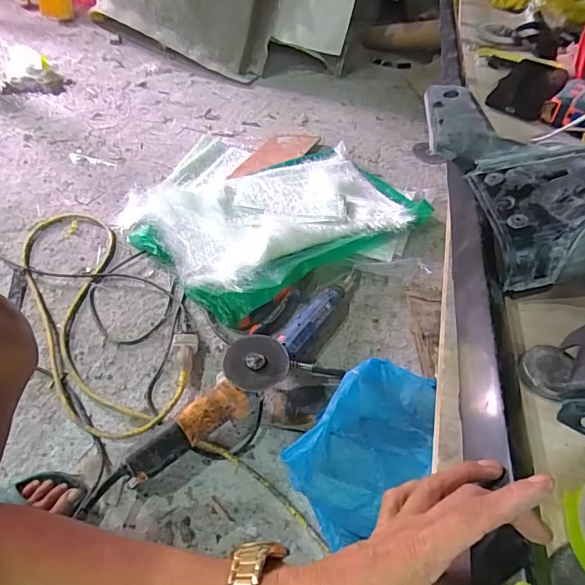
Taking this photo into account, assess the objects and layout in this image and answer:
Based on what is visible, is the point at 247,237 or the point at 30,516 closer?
the point at 30,516

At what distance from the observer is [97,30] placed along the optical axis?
1672 mm

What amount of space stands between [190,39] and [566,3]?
106.9 cm

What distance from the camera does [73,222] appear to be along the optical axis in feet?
3.35

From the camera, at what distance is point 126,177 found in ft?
3.81

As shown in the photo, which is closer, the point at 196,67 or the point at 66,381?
the point at 66,381

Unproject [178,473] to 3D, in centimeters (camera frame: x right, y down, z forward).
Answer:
(-17.3, 27.5, 70.6)

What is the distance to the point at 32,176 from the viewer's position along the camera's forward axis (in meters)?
1.14

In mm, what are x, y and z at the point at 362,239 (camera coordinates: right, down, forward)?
(151, -115, 997)

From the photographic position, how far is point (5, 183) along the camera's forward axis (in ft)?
3.63

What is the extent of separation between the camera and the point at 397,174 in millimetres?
1238

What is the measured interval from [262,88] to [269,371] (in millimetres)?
1097

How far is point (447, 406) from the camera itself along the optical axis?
1.237 ft

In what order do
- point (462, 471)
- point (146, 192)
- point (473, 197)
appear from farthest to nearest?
1. point (146, 192)
2. point (473, 197)
3. point (462, 471)

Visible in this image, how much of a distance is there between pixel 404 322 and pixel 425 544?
66.0 cm

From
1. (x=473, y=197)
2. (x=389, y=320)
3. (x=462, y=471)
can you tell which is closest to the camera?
(x=462, y=471)

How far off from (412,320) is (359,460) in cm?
38.6

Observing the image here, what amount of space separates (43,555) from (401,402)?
0.51 meters

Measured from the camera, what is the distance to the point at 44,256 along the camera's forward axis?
96.4cm

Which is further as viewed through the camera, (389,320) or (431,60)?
(431,60)

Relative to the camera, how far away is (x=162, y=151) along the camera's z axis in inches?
49.01

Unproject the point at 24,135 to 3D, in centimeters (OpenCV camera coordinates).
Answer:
(-71.6, -41.9, 124.0)
